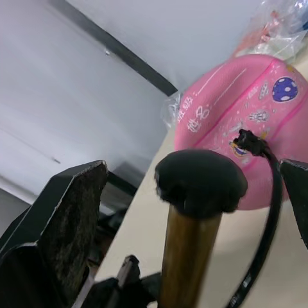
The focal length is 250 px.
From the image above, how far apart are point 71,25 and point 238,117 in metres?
1.00

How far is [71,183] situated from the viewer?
73mm

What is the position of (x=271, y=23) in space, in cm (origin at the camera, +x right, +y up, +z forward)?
(23.2, 25.9, 48.1)

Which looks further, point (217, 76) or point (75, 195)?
point (217, 76)

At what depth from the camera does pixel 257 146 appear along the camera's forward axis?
0.689 feet

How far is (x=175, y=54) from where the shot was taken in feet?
2.97

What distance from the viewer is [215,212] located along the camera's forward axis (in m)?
0.08

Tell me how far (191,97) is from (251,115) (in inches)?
2.80

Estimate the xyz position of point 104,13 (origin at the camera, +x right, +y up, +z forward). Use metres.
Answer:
(-0.182, 0.519, 0.929)

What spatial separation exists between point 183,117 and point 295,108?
113 mm

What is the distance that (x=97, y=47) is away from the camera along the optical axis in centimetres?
105.7

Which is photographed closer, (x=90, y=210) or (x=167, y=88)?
(x=90, y=210)

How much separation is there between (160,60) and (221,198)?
0.96 metres

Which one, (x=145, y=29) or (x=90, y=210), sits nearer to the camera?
(x=90, y=210)

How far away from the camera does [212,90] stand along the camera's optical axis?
258 mm

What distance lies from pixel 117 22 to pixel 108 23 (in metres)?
0.05

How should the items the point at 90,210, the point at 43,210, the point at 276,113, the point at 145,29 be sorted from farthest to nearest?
the point at 145,29
the point at 276,113
the point at 90,210
the point at 43,210

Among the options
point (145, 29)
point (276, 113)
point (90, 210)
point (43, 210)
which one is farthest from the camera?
point (145, 29)

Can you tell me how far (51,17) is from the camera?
1.02m

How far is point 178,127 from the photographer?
0.28 m

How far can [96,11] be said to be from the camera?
37.05 inches

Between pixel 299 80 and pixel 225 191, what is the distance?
179mm

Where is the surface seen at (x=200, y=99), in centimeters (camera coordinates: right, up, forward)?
(4.9, 5.8, 26.5)
